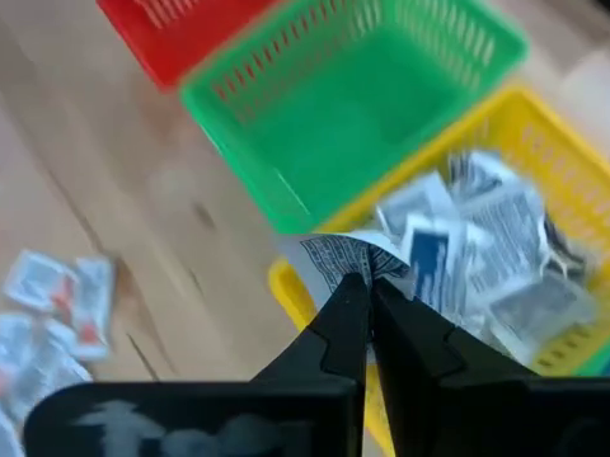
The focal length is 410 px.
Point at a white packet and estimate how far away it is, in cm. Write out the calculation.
Location: (41, 281)
Edge pixels: (34, 307), (54, 259)
Apparent size = √((54 - 34)² + (307 - 259)²) = 52 px
Real size ≈ 3.4 cm
Distance from the camera = focal length × real size / apparent size = 410 × 3.4 / 52 = 26.8 cm
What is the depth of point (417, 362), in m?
0.066
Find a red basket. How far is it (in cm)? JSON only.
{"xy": [174, 31], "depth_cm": 30.8}
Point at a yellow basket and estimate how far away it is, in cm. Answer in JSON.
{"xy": [606, 215], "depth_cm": 19.6}
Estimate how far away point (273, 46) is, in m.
0.245
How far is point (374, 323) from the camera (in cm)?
9.1
